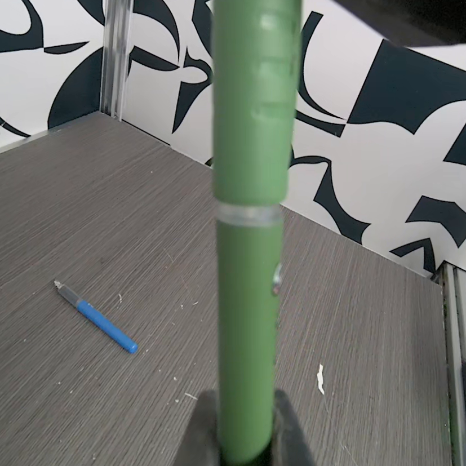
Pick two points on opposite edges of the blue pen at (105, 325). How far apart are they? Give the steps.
Actual size ≈ 12.2 cm
Edges: (54, 282), (136, 351)
Size in the image = √((136 - 54)² + (351 - 282)²) = 107 px
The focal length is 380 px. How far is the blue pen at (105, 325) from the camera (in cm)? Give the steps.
Distance = focal length · actual size / size in the image = 380 · 12.2 / 107 = 43.3 cm
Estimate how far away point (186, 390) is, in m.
0.38
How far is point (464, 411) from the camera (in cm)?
44.2
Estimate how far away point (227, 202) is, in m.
0.06
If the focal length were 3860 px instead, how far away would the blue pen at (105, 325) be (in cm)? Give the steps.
Distance = focal length · actual size / size in the image = 3860 · 12.2 / 107 = 440.1 cm
